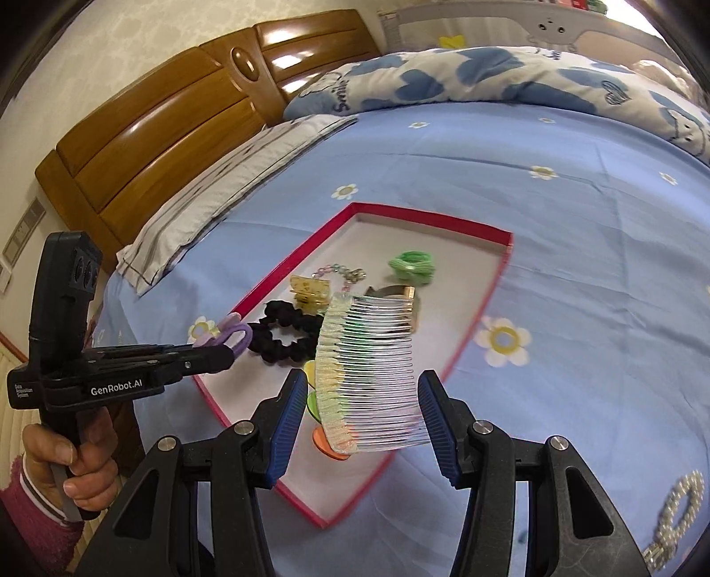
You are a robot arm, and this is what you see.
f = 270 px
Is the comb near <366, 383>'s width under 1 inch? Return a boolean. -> False
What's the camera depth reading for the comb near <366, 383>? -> Around 5.1 inches
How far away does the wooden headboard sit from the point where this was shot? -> Around 24.4 inches
